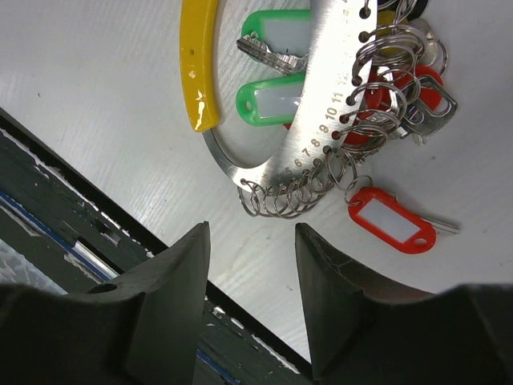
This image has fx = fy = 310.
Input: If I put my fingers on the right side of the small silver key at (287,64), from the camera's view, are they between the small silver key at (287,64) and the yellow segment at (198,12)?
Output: No.
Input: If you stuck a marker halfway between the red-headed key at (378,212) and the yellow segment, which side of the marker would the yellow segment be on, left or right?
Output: Left.
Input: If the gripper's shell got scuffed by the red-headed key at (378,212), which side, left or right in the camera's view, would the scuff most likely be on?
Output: Right.
